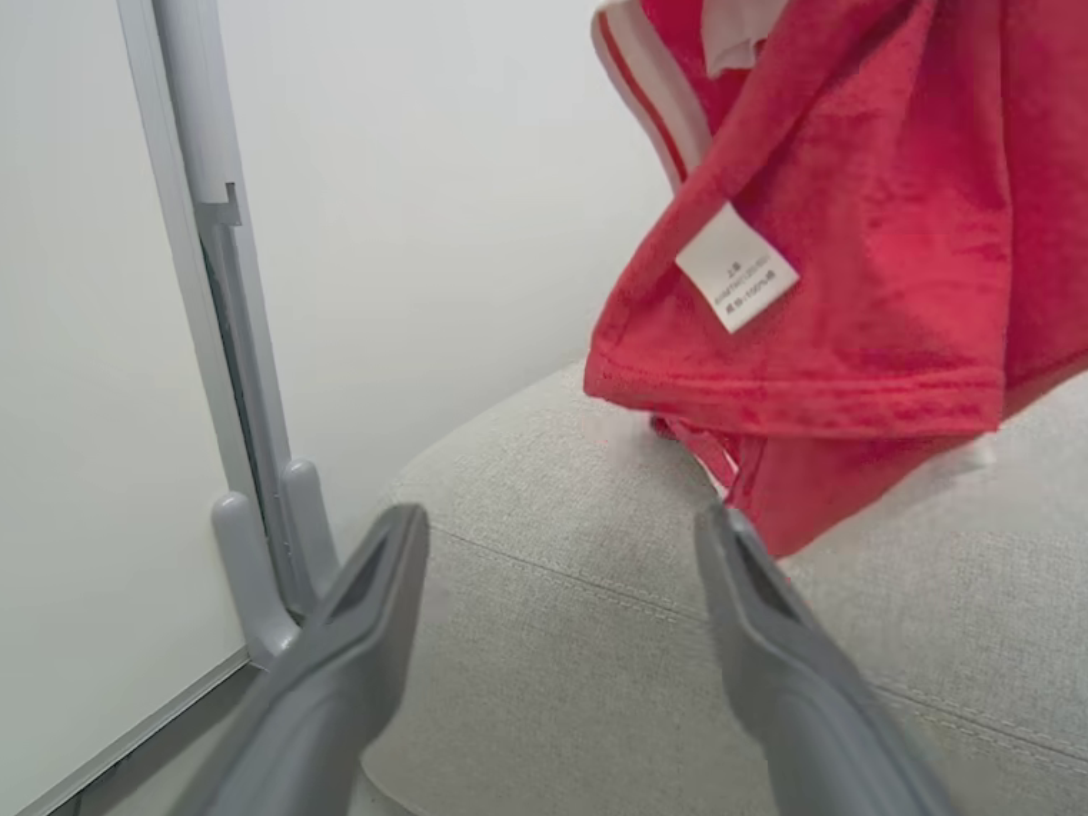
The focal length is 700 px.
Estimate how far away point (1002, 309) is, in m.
0.174
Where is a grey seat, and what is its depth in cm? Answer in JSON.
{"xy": [1064, 599], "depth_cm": 31.5}
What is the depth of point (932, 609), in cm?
31.7
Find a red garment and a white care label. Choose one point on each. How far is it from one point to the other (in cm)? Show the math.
Red garment: at (937, 145), depth ≈ 18.0 cm
White care label: at (739, 273), depth ≈ 20.1 cm
Difference across the image ≈ 5.5 cm
Depth difference = 20.1 - 18.0 = 2.1 cm
Total distance = √(difference across the image² + depth difference²) = √(5.5² + 2.1²) = 5.9 cm
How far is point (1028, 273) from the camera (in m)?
0.177
